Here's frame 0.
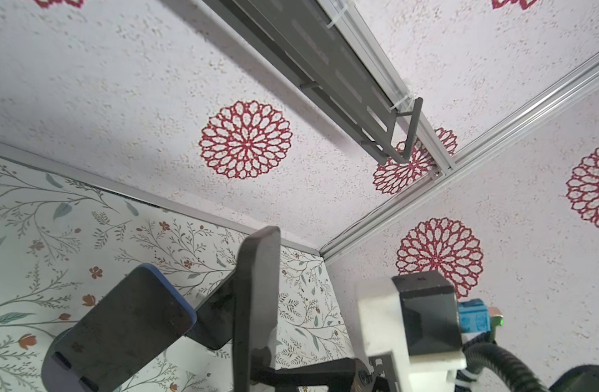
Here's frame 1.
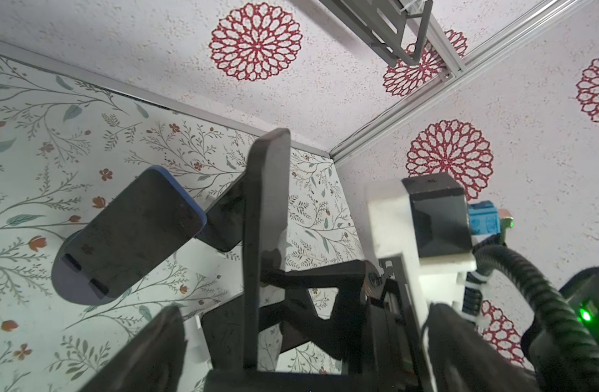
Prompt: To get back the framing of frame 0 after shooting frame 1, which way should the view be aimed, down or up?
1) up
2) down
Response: 1)

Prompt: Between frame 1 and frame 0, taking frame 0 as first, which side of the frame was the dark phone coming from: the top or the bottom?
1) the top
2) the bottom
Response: 2)

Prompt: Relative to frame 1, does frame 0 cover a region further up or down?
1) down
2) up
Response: 2)

